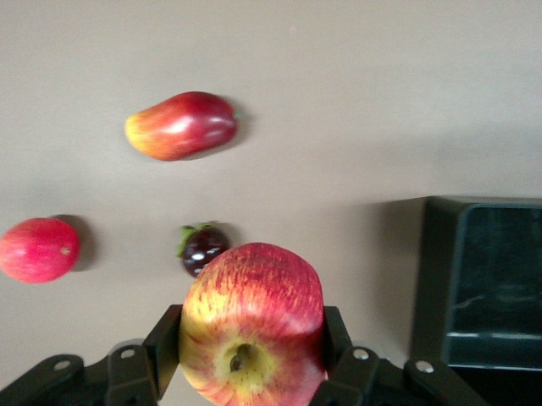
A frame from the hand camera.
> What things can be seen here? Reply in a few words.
Several fruits, black gripper, dark box-like object
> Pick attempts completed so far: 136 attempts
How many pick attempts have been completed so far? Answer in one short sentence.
So far, 136 attempts have been completed.
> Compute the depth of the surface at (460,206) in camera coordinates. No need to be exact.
Somewhere near 30 cm.
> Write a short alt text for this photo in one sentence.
A black gripper reaches toward pieces of fruit on a pale surface beside a dark box-like object.
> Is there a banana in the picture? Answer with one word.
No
